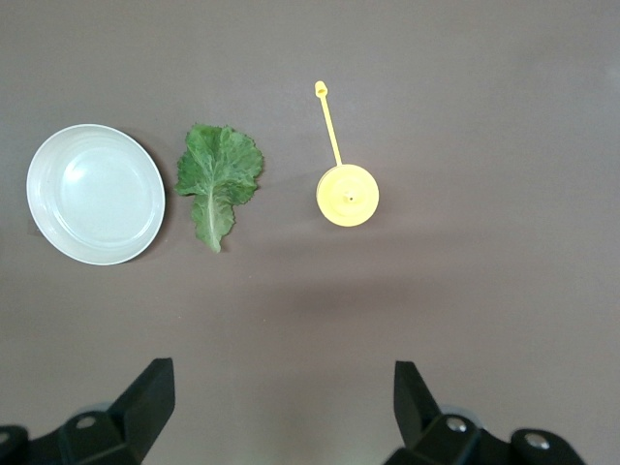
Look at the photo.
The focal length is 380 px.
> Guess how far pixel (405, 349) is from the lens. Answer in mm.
Approximately 571mm.
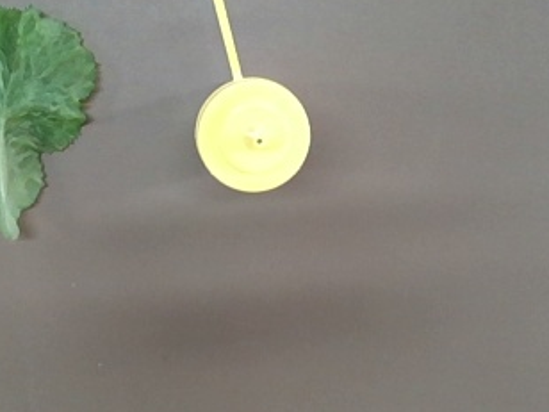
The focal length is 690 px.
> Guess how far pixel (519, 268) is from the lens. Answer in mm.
Approximately 575mm.
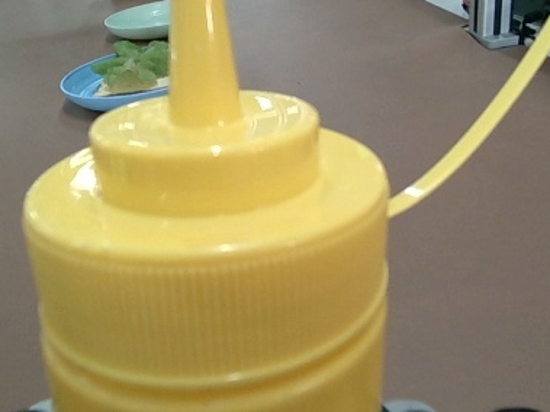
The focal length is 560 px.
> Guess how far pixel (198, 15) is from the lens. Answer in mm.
Approximately 78mm.
